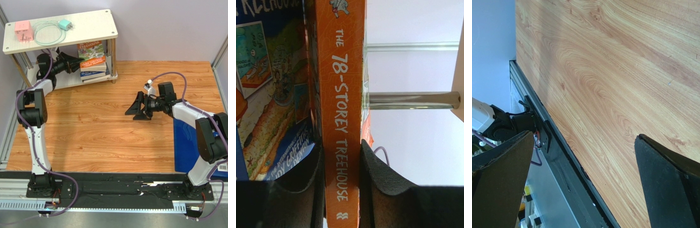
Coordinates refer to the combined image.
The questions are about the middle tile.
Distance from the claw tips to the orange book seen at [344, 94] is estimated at 5.3 cm.
